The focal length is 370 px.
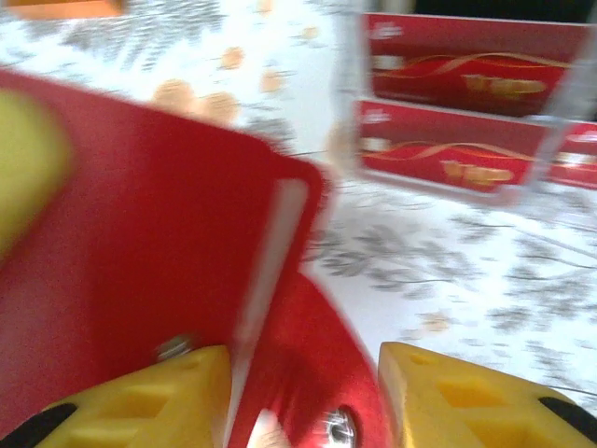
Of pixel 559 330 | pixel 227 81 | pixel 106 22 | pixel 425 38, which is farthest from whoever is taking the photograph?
pixel 106 22

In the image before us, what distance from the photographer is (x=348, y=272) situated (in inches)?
8.50

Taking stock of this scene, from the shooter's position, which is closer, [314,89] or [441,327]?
[441,327]

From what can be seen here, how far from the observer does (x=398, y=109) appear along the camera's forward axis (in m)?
0.171

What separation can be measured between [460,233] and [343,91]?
0.112m

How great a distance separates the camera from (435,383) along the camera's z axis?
7.0 cm

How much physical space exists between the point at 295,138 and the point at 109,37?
0.194 m

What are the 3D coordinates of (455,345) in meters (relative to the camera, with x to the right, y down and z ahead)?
(0.083, 0.065, 0.194)

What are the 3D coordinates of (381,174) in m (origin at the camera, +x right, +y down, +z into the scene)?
(0.046, -0.028, 0.208)

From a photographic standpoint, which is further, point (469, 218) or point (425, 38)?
point (469, 218)

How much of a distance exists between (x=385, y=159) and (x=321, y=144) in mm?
49

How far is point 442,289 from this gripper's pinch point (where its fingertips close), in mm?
131

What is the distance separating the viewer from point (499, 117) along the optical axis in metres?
0.156

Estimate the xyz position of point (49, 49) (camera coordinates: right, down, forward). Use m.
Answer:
(-0.222, -0.153, 0.318)

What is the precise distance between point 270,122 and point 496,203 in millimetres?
146

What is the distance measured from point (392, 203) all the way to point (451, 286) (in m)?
0.056

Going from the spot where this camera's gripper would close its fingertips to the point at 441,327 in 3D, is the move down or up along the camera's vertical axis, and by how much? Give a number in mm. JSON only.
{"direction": "down", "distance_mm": 21}

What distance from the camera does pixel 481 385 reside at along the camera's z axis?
70 millimetres

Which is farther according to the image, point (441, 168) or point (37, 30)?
point (37, 30)

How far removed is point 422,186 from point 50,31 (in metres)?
0.347

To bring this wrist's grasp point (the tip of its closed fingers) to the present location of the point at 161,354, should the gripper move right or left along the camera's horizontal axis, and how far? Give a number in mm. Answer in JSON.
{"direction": "left", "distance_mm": 36}

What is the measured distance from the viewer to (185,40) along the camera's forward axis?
275 mm

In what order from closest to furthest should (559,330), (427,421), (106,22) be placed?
1. (427,421)
2. (559,330)
3. (106,22)

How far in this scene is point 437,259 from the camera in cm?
20.2

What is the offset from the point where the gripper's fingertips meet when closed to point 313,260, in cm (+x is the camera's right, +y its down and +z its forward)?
(0.7, -1.3, 13.0)

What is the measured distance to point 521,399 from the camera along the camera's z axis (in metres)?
0.063

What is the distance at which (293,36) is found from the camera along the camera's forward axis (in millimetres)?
248
